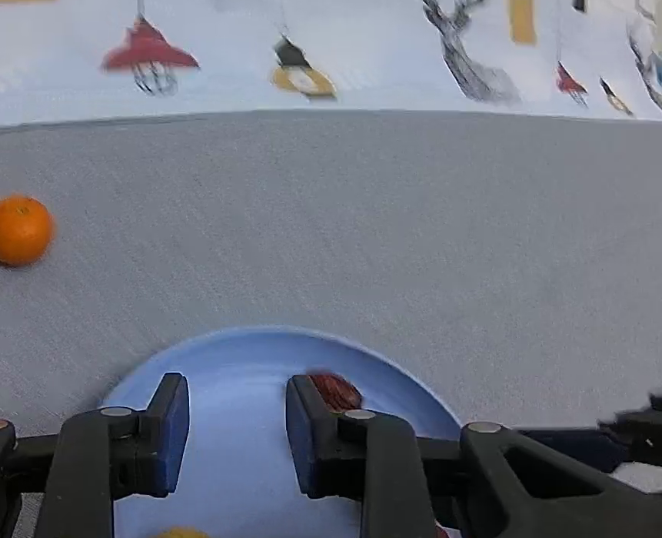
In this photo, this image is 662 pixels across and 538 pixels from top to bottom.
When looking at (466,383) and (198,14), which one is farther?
(198,14)

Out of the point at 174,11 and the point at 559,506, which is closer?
the point at 559,506

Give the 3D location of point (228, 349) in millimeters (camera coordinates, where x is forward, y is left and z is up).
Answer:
(268, 48, -39)

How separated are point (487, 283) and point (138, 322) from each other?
25.0cm

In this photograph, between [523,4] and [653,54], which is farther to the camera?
[653,54]

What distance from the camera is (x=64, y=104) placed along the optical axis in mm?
362

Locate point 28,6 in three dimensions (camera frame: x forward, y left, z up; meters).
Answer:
(0.364, 0.228, 0.205)

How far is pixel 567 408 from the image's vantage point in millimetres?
357

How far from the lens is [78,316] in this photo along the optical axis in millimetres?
270

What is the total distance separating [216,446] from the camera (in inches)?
9.85

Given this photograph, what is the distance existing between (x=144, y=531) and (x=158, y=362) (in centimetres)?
7.5

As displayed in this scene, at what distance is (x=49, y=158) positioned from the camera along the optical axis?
0.328 meters

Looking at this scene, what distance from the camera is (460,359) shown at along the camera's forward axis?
350mm

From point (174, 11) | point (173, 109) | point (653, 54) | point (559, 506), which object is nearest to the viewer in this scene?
point (559, 506)

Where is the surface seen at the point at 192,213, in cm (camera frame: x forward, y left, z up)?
(34.6, 8.5, 3.4)

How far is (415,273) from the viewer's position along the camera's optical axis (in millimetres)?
387

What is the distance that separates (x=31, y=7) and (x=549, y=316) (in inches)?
18.23

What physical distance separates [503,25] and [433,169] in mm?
338

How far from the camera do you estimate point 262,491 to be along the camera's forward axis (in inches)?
9.65

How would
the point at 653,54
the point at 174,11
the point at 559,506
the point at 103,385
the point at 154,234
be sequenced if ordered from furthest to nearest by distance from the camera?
1. the point at 653,54
2. the point at 174,11
3. the point at 154,234
4. the point at 103,385
5. the point at 559,506

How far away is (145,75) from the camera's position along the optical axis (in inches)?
16.10

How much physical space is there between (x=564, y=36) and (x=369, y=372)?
712mm

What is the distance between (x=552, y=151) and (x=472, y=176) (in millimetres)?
177
